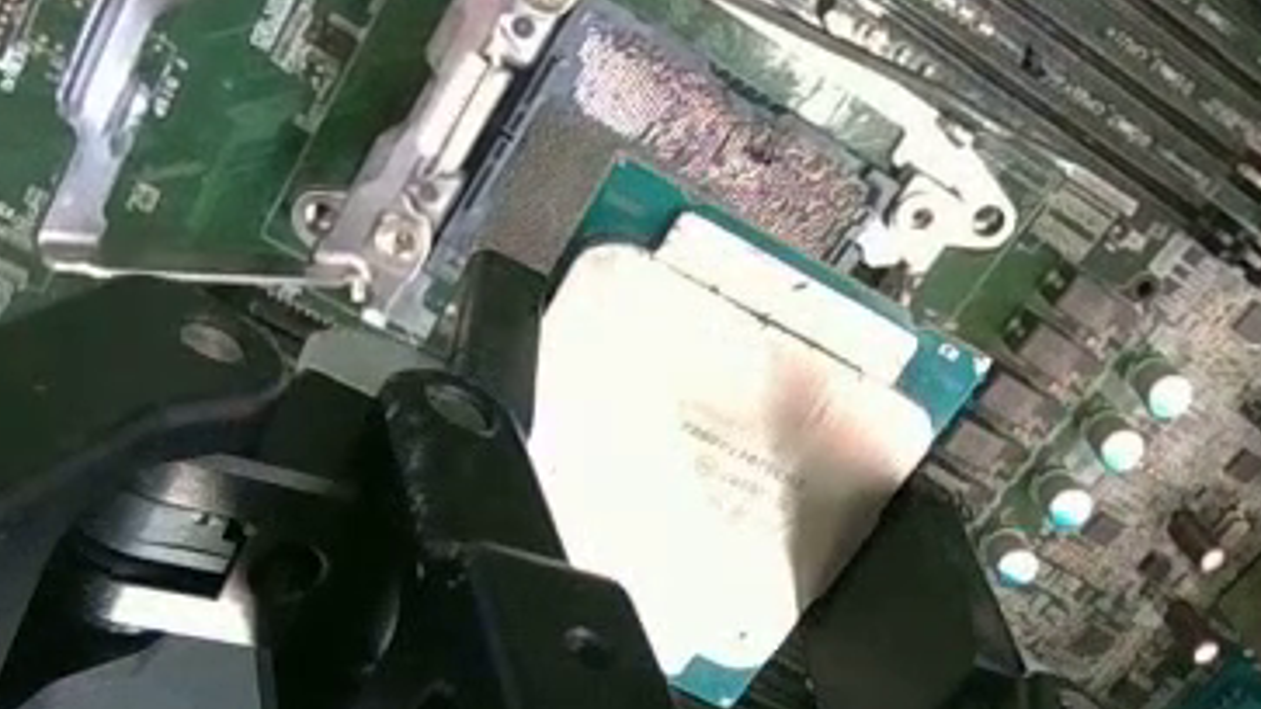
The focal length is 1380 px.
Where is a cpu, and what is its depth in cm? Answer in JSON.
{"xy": [724, 453], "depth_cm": 15.0}
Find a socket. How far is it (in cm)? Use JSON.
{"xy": [682, 133], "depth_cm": 21.7}
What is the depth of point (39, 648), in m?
0.10
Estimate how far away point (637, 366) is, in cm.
14.4
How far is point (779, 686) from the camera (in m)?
0.27
